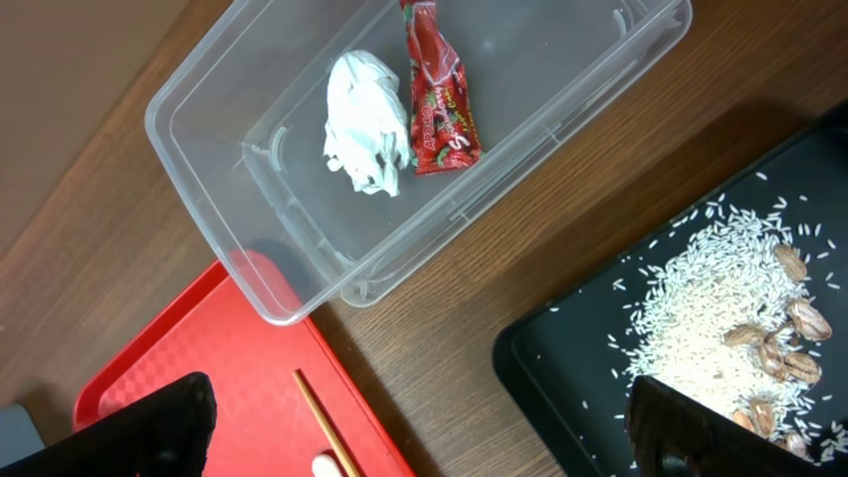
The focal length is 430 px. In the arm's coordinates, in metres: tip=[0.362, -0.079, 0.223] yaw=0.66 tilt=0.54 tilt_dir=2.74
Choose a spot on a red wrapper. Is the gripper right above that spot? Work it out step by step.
Red wrapper: at (445, 141)
Spot straight below the gripper: (509, 294)
Offset right in the picture ≈ -0.043 m
Offset up in the picture ≈ 0.112 m
Picture right, in the arm's axes = (cos(yaw), sin(yaw)) = (cos(0.66), sin(0.66)) = (0.790, 0.613)
Picture up, in the arm's axes = (-sin(yaw), cos(yaw)) = (-0.613, 0.790)
Move = offset right · picture right + offset up · picture up = -0.043 · (0.790, 0.613) + 0.112 · (-0.613, 0.790) = (-0.103, 0.062) m
Target = tip + move = (0.362, -0.079) + (-0.103, 0.062) = (0.259, -0.017) m
Distance to move = √((-0.103)² + 0.062²) = 0.120 m
Lined up (within 0.02 m)? 0.120 ≥ 0.02, so no
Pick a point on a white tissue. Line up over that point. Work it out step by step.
White tissue: at (366, 113)
Spot straight below the gripper: (509, 294)
Offset right in the picture ≈ -0.100 m
Offset up in the picture ≈ 0.133 m
Picture right, in the arm's axes = (cos(yaw), sin(yaw)) = (cos(0.66), sin(0.66)) = (0.790, 0.613)
Picture up, in the arm's axes = (-sin(yaw), cos(yaw)) = (-0.613, 0.790)
Move = offset right · picture right + offset up · picture up = -0.100 · (0.790, 0.613) + 0.133 · (-0.613, 0.790) = (-0.161, 0.044) m
Target = tip + move = (0.362, -0.079) + (-0.161, 0.044) = (0.201, -0.035) m
Distance to move = √((-0.161)² + 0.044²) = 0.167 m
Lined up already (within 0.02 m)? 0.167 ≥ 0.02, so no
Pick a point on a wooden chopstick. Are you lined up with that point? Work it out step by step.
Wooden chopstick: at (334, 439)
Spot straight below the gripper: (509, 294)
Offset right in the picture ≈ -0.141 m
Offset up in the picture ≈ -0.123 m
Picture right, in the arm's axes = (cos(yaw), sin(yaw)) = (cos(0.66), sin(0.66)) = (0.790, 0.613)
Picture up, in the arm's axes = (-sin(yaw), cos(yaw)) = (-0.613, 0.790)
Move = offset right · picture right + offset up · picture up = -0.141 · (0.790, 0.613) + (-0.123) · (-0.613, 0.790) = (-0.036, -0.184) m
Target = tip + move = (0.362, -0.079) + (-0.036, -0.184) = (0.326, -0.263) m
Distance to move = √((-0.036)² + (-0.184)²) = 0.187 m
Lined up (within 0.02 m)? 0.187 ≥ 0.02, so no
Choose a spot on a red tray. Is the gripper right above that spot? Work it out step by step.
Red tray: at (210, 337)
Spot straight below the gripper: (509, 294)
Offset right in the picture ≈ -0.271 m
Offset up in the picture ≈ -0.048 m
Picture right, in the arm's axes = (cos(yaw), sin(yaw)) = (cos(0.66), sin(0.66)) = (0.790, 0.613)
Picture up, in the arm's axes = (-sin(yaw), cos(yaw)) = (-0.613, 0.790)
Move = offset right · picture right + offset up · picture up = -0.271 · (0.790, 0.613) + (-0.048) · (-0.613, 0.790) = (-0.185, -0.204) m
Target = tip + move = (0.362, -0.079) + (-0.185, -0.204) = (0.177, -0.283) m
Distance to move = √((-0.185)² + (-0.204)²) = 0.275 m
Lined up (within 0.02 m)? 0.275 ≥ 0.02, so no
